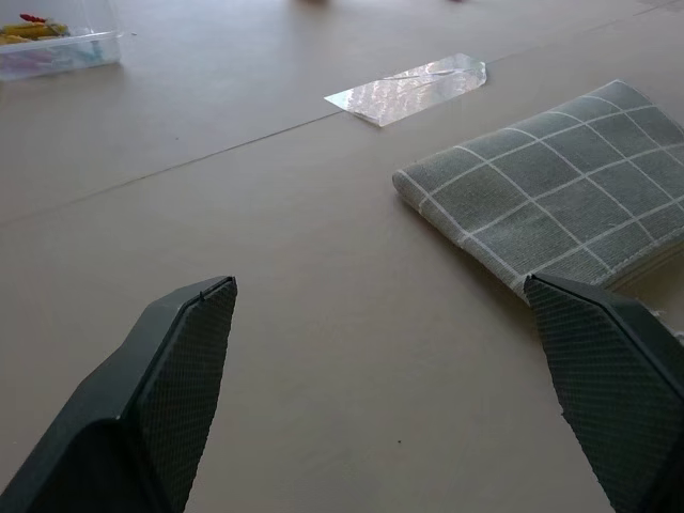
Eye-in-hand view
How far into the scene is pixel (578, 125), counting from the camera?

277 mm

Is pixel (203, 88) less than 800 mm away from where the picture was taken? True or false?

true

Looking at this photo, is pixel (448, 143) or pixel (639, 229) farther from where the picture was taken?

pixel (448, 143)

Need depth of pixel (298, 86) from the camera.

351 mm

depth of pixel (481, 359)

187 mm

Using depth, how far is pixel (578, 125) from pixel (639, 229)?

92 mm

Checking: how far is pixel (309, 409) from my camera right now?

167 mm

